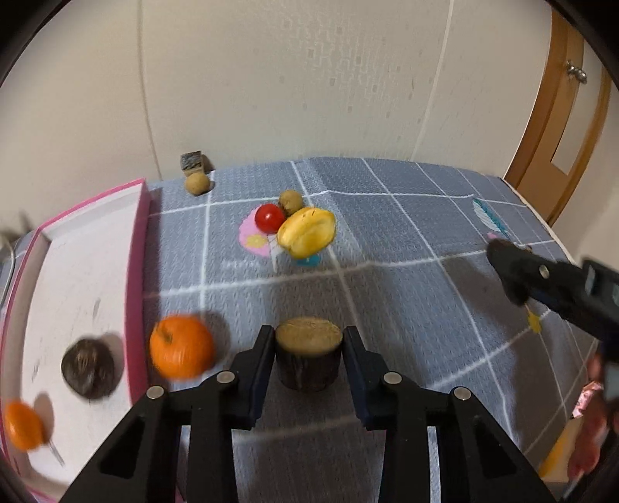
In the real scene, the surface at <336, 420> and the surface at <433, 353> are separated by 8.4 cm, point to point.
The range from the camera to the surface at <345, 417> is 12.0 cm.
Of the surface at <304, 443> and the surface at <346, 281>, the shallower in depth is the surface at <304, 443>.
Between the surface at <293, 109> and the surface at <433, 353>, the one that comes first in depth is the surface at <433, 353>.
